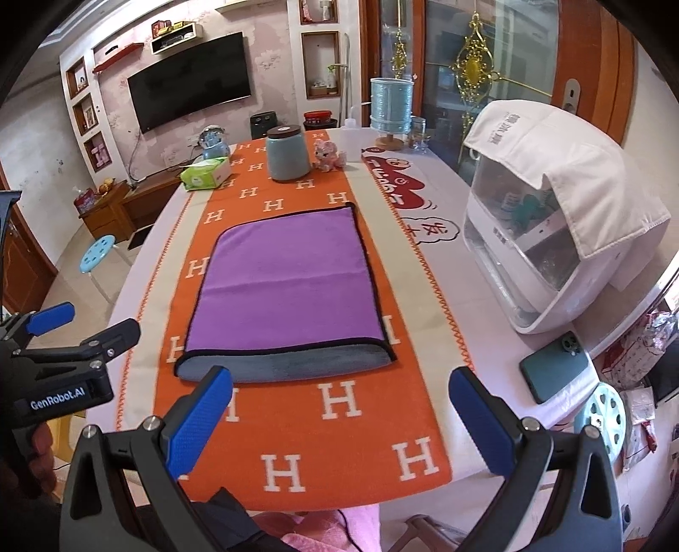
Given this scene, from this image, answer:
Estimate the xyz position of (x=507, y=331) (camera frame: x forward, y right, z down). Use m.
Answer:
(0.338, 0.257, 0.061)

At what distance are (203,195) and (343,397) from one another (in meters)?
0.669

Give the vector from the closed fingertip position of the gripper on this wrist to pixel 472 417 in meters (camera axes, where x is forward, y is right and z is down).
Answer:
(-0.042, 0.052, 0.014)

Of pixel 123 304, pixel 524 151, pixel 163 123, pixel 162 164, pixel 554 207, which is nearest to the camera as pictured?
pixel 524 151

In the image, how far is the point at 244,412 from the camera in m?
0.282

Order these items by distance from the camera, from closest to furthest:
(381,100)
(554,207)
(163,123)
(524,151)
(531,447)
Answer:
(531,447), (524,151), (554,207), (381,100), (163,123)

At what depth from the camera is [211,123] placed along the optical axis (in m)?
1.747

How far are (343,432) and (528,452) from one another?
9.80 inches

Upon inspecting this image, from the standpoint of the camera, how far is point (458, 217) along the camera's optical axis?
521 mm

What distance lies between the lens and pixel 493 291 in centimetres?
38.6

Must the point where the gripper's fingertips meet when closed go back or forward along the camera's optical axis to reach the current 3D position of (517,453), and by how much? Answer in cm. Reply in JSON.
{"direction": "back", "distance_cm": 7.3}

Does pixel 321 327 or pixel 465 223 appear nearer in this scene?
pixel 321 327

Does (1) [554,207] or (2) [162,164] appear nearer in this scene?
(1) [554,207]

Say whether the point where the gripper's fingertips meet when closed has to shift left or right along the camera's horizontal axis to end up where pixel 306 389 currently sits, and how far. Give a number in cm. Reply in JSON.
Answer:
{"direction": "left", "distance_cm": 4.4}

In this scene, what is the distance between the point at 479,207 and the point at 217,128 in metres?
0.861

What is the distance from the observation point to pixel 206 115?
167.2cm

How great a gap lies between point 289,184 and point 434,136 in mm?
589

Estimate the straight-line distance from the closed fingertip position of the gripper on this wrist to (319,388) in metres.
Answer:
0.194

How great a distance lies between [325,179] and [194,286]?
42.4 cm

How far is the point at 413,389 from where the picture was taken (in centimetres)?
29.6

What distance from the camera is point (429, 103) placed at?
0.745 m

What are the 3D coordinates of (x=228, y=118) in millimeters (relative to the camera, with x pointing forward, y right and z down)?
(1755, -985, -1525)

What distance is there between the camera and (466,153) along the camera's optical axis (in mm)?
658

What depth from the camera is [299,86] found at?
1.614 m

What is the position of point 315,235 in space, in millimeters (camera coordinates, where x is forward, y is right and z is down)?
(479, -47, -107)

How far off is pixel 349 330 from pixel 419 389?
12.2cm
